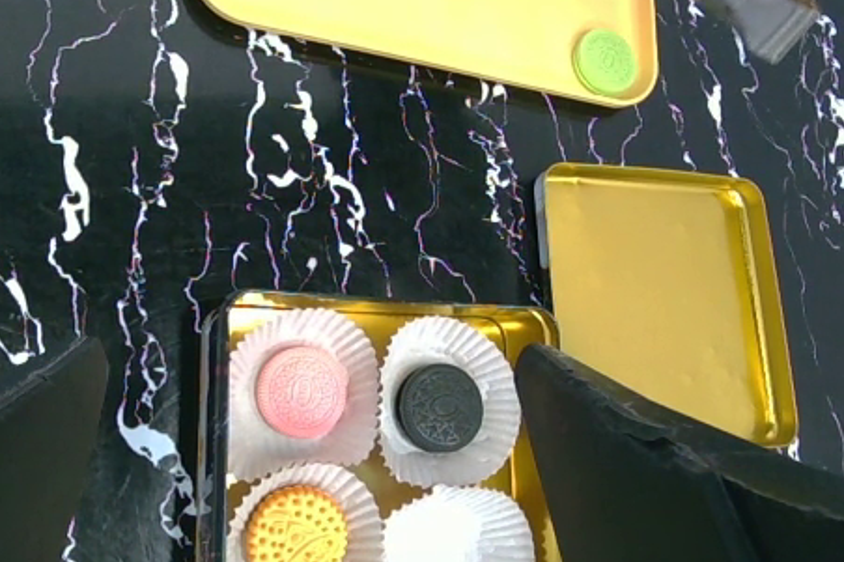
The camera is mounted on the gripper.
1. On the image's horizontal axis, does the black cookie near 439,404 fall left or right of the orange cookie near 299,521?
Right.
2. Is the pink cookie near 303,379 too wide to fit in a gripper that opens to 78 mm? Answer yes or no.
No.
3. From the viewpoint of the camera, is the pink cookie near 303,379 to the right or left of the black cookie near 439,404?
Left.
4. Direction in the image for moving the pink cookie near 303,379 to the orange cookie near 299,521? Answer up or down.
Down.
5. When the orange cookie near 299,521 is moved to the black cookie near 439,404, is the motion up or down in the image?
Up.
